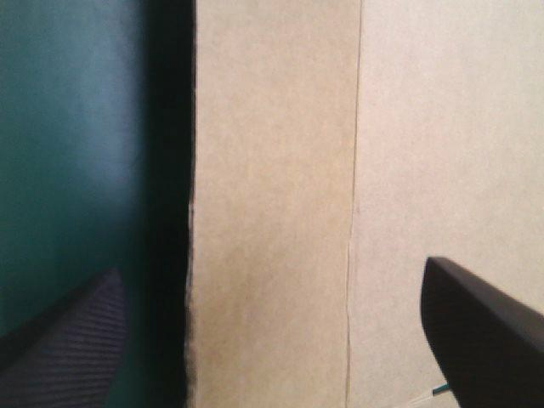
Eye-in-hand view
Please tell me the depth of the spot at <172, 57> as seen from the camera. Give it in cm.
15.6 cm
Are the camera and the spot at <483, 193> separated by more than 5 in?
Yep
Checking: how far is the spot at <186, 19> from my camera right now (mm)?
157 mm
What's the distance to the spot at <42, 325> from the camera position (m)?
0.087 m
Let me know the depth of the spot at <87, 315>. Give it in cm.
9.7 cm
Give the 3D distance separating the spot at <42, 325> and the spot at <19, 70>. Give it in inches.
3.5 in
